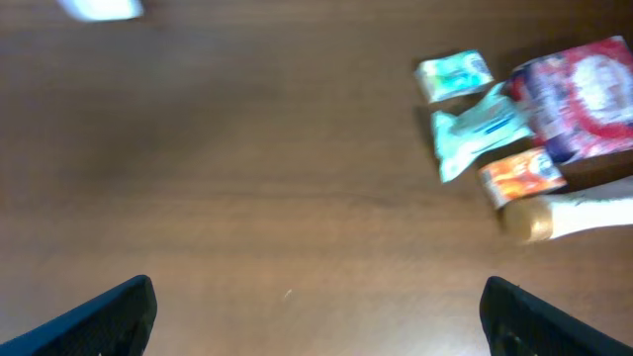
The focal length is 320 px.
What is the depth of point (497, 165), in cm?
37.6
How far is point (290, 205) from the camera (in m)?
0.392
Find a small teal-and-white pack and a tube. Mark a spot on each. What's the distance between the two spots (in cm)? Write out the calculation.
Small teal-and-white pack: pixel (456, 75), depth ≈ 40.7 cm
Tube: pixel (544, 218), depth ≈ 33.4 cm
Offset in the image plane ≈ 18.3 cm
Depth offset = 40.7 - 33.4 = 7.3 cm
Straight-line distance = √(offset in the image plane² + depth offset²) = √(18.3² + 7.3²) = 19.7 cm
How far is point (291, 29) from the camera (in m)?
0.466
